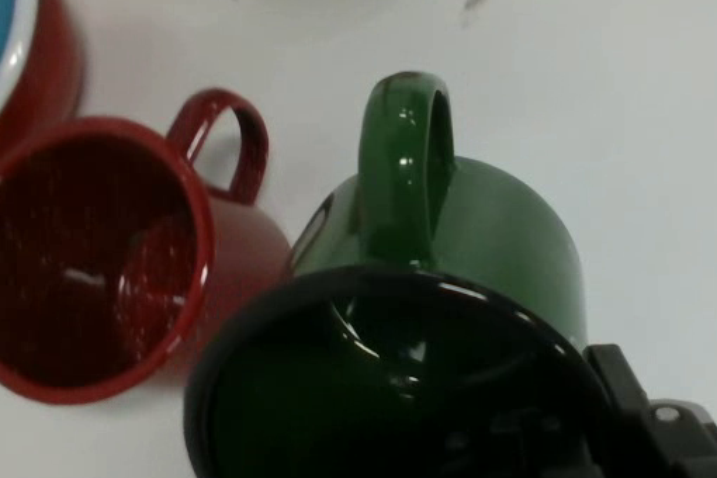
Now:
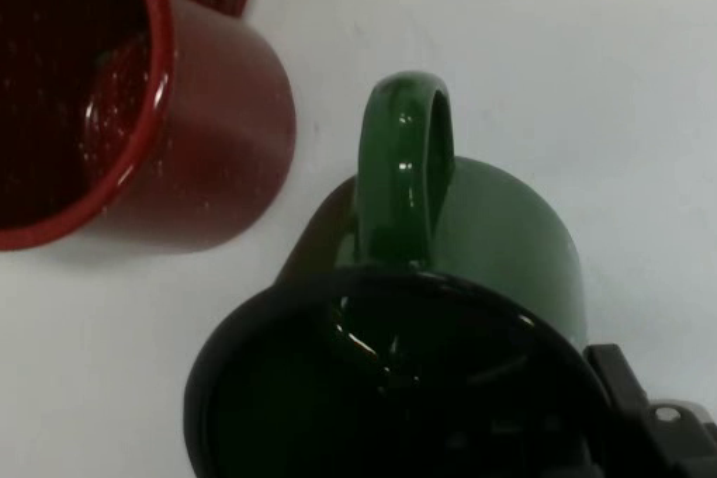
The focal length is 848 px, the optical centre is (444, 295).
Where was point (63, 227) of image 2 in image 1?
[124, 385]
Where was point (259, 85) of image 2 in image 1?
[270, 259]
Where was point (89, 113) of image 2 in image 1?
[122, 282]
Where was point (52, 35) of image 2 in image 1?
[98, 223]
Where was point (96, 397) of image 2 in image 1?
out of view
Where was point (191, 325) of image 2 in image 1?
hidden
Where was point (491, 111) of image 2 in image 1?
hidden
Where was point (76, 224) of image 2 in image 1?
[134, 382]
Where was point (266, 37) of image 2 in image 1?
[272, 217]
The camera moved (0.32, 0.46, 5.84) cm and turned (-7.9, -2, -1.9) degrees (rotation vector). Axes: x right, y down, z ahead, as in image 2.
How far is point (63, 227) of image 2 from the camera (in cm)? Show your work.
Match in image 1: (124, 385)
Lens distortion: small
With the camera's turn undone = (124, 385) rotated by (7.9, 2, 1.9) degrees = (158, 257)
Shift in x = 158 − 63 = 95 px
Pixels from centre = 158 − 444 = -286 px
Depth = (focal length × move right − pixels from centre × move ahead) ÷ shift = (848 × 0.32 − (-286) × 5.84) ÷ 95 = (271.36 − (-1670.24)) ÷ 95 = 1941.6 ÷ 95 = 20.4 cm
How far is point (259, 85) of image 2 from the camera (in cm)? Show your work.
Match in image 1: (270, 259)
Lens distortion: small
With the camera's turn undone = (270, 259) rotated by (7.9, 2, 1.9) degrees = (301, 136)
Shift in y = 136 − 85 = 51 px
Pixels from centre = 136 − 295 = -159 px
Depth = (focal length × move down − pixels from centre × move ahead) ÷ shift = (848 × 0.46 − (-159) × 5.84) ÷ 51 = (390.08 − (-928.56)) ÷ 51 = 1318.64 ÷ 51 = 25.9 cm
